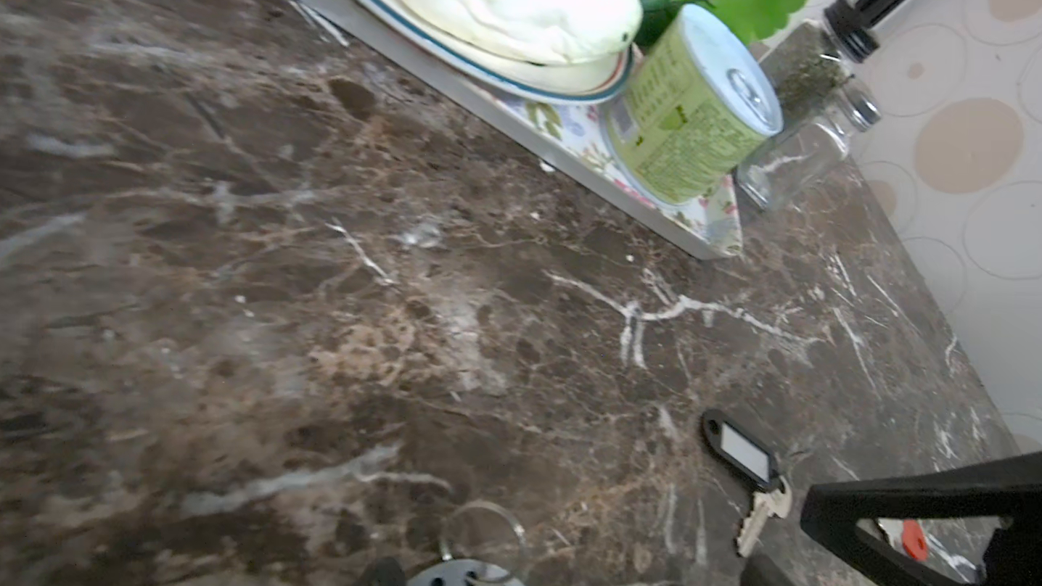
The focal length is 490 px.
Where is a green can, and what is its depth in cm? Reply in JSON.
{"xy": [696, 110], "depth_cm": 22.8}
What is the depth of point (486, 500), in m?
0.14
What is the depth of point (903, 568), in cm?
15.3
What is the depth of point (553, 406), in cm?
17.3
